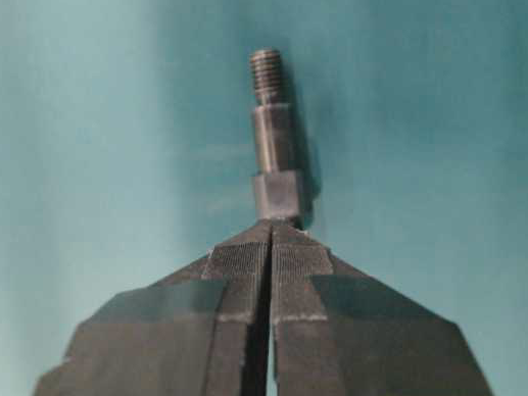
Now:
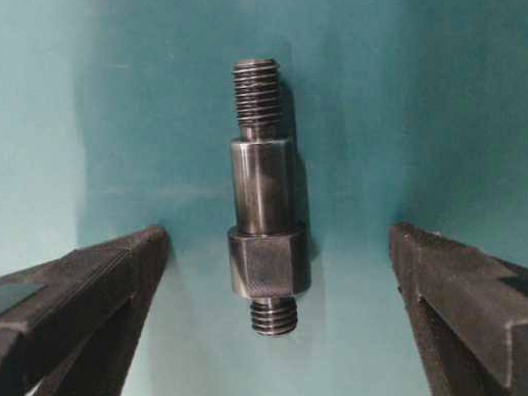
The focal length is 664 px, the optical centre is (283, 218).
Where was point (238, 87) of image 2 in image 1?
[254, 69]
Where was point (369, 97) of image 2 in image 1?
[346, 76]
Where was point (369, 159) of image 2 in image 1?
[349, 121]
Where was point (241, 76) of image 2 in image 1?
[255, 61]
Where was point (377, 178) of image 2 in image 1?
[356, 134]
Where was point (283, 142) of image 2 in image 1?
[287, 105]
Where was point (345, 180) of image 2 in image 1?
[334, 137]
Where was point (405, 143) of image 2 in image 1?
[375, 108]
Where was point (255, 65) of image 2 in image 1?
[265, 53]
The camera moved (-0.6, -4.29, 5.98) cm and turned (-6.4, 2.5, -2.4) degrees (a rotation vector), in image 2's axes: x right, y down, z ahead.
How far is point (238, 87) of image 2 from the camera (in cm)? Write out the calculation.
In image 1: (254, 69)
Lens distortion: small
With the camera's turn undone = (254, 69) rotated by (6.4, -2.5, 2.4) degrees = (232, -14)
Parallax in y = -14 - 87 = -101 px
Pixels from centre = -14 - 218 = -232 px
Depth = (focal length × move down - pixels from centre × move ahead) / parallax = (664 × (-4.29) - (-232) × 5.98) / (-101) = (-2848.56 - (-1387.36)) / (-101) = -1461.2 / (-101) = 14.5 cm
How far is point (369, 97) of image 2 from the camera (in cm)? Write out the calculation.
In image 1: (346, 76)
Lens distortion: small
With the camera's turn undone = (346, 76) rotated by (6.4, -2.5, 2.4) degrees = (326, -1)
Parallax in y = -1 - 97 = -98 px
Pixels from centre = -1 - 218 = -219 px
Depth = (focal length × move down - pixels from centre × move ahead) / parallax = (664 × (-4.29) - (-219) × 5.98) / (-98) = (-2848.56 - (-1309.62)) / (-98) = -1538.94 / (-98) = 15.7 cm
